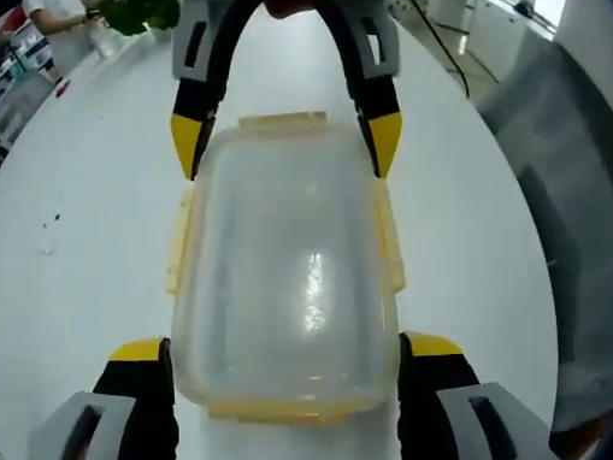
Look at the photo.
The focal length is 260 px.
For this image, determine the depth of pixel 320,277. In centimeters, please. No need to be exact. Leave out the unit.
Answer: 17
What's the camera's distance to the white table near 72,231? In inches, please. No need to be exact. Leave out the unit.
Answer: 8
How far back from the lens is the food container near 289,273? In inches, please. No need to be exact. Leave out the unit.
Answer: 7
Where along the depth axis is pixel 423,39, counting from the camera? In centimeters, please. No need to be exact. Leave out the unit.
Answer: 206
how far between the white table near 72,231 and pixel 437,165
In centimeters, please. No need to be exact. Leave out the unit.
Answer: 42
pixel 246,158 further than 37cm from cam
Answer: nope
